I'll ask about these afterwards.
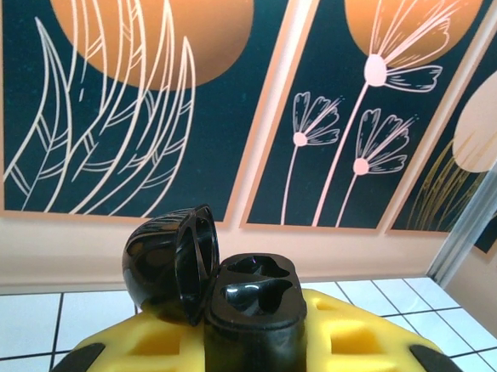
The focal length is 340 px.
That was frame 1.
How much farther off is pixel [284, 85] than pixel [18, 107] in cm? roughly 9.7 centimetres
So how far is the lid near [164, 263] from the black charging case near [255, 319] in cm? roughly 2.0 centimetres
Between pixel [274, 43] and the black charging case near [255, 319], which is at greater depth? pixel [274, 43]
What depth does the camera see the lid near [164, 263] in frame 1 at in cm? roughly 6.3 centimetres
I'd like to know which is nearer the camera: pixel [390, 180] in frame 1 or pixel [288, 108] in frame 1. pixel [288, 108] in frame 1
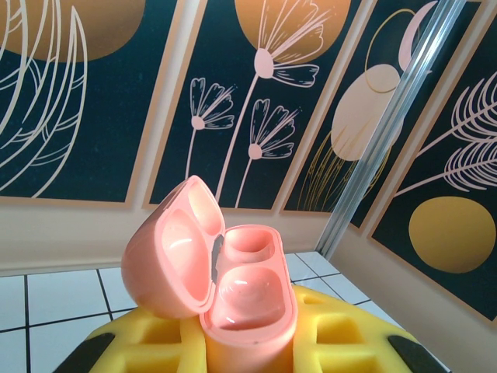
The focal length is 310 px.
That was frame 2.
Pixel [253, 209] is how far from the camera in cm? roughly 71.6 centimetres
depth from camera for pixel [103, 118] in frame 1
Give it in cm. roughly 42.8 centimetres
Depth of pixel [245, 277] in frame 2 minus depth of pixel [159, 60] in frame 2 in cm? roughly -37.5 centimetres
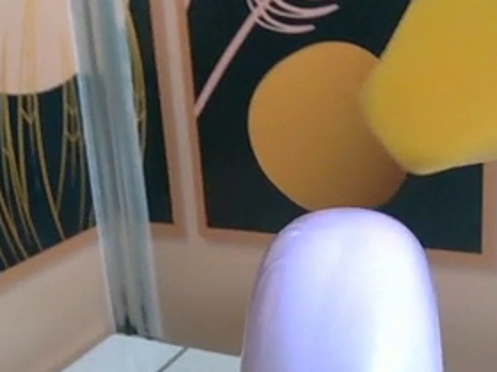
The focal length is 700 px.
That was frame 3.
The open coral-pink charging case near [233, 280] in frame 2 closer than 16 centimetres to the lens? yep
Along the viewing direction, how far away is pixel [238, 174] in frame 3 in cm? roughly 76.6 centimetres
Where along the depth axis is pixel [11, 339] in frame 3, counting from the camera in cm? roughly 72.2 centimetres
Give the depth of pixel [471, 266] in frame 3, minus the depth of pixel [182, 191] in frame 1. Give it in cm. 15.1 centimetres
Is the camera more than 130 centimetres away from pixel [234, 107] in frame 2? nope
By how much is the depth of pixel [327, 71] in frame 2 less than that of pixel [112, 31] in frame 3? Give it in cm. 13.1 centimetres
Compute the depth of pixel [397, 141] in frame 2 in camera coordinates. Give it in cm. roughly 81.6 centimetres
